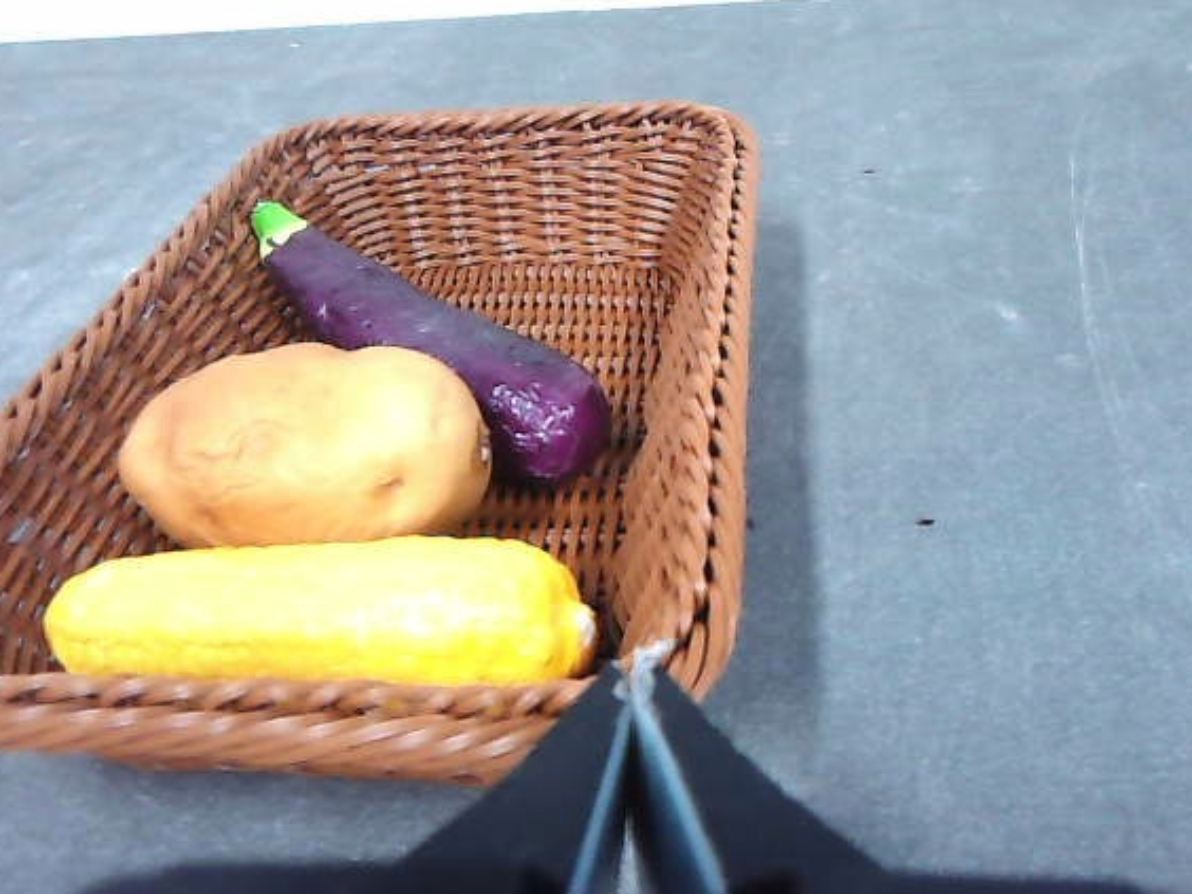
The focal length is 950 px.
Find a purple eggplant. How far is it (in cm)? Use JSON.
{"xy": [546, 408], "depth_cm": 26.2}
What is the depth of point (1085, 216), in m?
0.408
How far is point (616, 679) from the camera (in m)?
0.120
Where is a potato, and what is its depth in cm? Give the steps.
Pixel: (296, 440)
Edge pixels: (120, 450), (488, 434)
Span in the image = √((488 - 120)² + (450 - 434)²) = 368 px
Physical span ≈ 9.1 cm
Depth = focal length × physical span / span in the image = 950 × 9.1 / 368 = 23.5 cm
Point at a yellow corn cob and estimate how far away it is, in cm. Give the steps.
Pixel: (404, 609)
Edge pixels: (47, 610), (588, 610)
Span in the image = 588 - 47 = 541 px
Physical span ≈ 12.7 cm
Depth = focal length × physical span / span in the image = 950 × 12.7 / 541 = 22.3 cm
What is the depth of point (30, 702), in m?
0.178
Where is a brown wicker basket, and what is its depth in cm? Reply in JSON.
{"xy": [592, 227], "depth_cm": 38.6}
